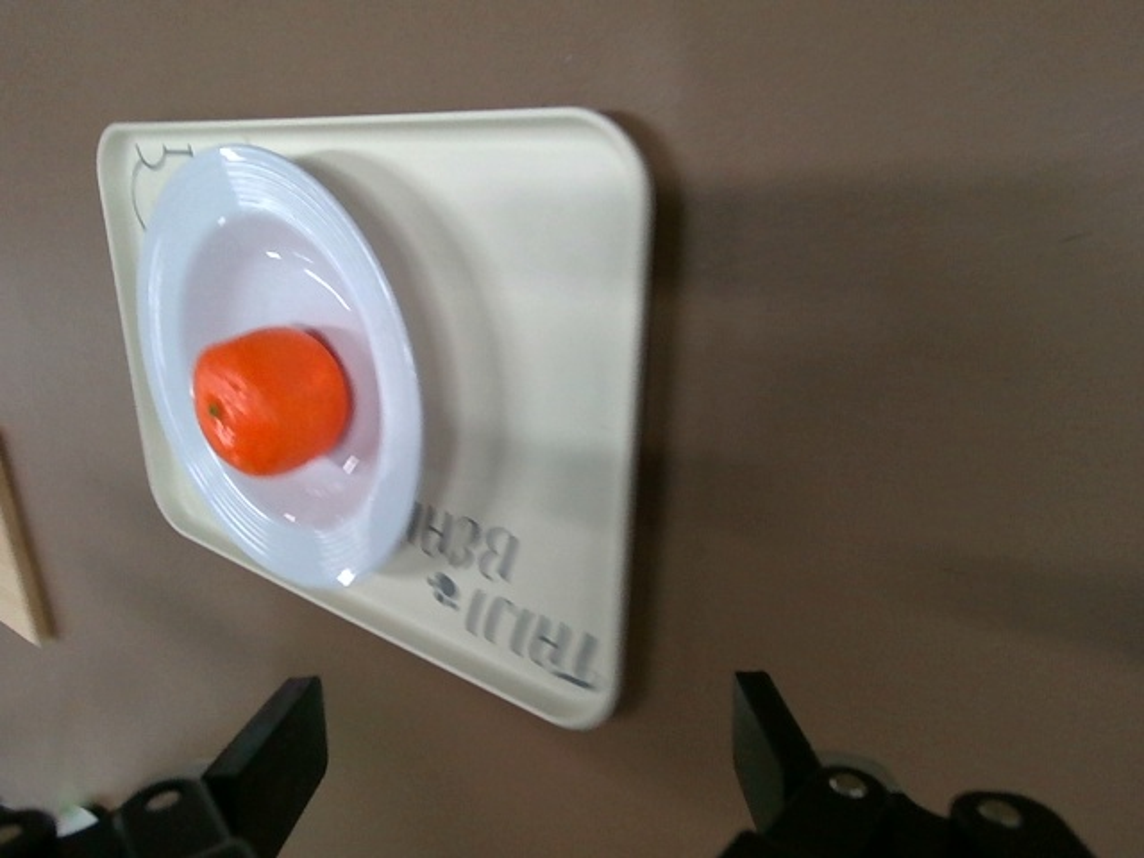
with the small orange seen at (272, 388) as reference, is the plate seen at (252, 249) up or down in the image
Up
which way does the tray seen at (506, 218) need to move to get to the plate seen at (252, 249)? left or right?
Left
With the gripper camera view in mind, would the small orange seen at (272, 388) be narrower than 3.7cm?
No
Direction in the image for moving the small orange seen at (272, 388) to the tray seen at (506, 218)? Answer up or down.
Up
